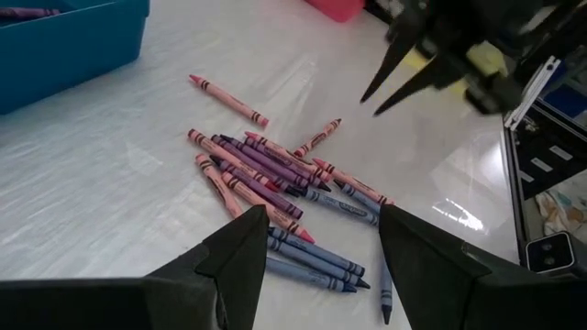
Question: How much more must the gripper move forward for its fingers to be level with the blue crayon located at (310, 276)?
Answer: Still 82mm.

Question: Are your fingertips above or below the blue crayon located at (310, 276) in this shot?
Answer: The fingertips appear above the blue crayon located at (310, 276) in the shot.

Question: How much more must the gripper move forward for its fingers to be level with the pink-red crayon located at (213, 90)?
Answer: Still 214mm.

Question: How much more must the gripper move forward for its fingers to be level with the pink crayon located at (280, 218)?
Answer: Still 110mm.

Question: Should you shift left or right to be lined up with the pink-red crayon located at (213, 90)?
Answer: Pretty sure it's left.

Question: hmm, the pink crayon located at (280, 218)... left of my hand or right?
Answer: Left, no doubt.

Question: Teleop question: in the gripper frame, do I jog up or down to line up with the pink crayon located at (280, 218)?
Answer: In the gripper's frame, pointing straight at the pink crayon located at (280, 218) requires the gripper to move down.

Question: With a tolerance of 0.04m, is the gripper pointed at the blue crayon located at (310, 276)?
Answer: No

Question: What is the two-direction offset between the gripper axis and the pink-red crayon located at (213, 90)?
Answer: It's 95mm left and 27mm up in the gripper's frame.

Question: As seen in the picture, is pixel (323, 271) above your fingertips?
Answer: No.

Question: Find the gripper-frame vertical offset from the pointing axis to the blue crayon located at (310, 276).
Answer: The TCP, moving up or down in the end effector's frame to center on the blue crayon located at (310, 276), needs to go 94mm down.

